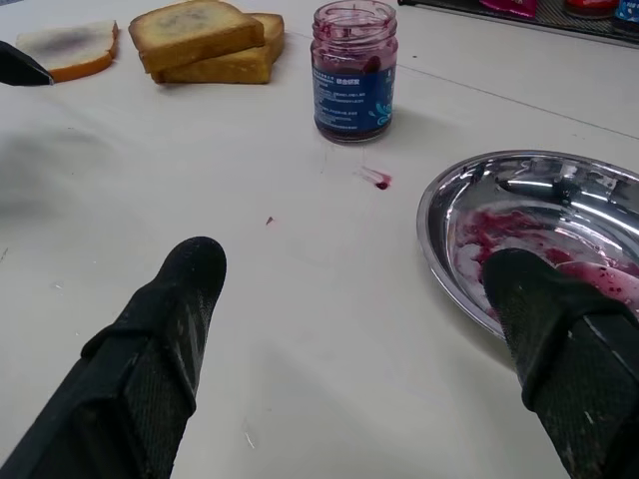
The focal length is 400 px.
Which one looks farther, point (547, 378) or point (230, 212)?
point (230, 212)

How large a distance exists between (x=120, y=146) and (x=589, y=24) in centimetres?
47.4

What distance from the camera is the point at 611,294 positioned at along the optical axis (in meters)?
0.178

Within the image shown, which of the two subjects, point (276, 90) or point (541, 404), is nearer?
point (541, 404)

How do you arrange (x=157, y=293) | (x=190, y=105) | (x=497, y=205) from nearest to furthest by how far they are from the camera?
(x=157, y=293) → (x=497, y=205) → (x=190, y=105)

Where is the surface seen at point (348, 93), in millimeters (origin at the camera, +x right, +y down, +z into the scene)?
(22, -95, 253)

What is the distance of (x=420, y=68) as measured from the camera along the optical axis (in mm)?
363

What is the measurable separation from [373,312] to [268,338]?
0.051 metres

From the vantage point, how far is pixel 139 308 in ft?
0.232

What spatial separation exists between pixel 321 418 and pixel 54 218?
7.95 inches

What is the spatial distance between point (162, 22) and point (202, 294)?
386mm

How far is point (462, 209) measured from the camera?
0.218m

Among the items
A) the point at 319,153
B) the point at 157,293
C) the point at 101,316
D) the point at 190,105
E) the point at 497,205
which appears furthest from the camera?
the point at 190,105

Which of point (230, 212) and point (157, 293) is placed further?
point (230, 212)

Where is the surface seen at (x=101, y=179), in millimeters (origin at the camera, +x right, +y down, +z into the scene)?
(-145, -42, 265)

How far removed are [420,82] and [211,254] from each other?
310 millimetres

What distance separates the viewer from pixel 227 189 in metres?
0.252

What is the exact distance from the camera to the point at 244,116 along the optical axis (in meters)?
0.318

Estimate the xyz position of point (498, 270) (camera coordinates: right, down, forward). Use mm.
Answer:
(45, 7, 97)

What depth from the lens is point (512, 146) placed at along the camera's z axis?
27.2cm

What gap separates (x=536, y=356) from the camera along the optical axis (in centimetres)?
7.7

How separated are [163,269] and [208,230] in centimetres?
14.3

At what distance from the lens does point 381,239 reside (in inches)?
8.57
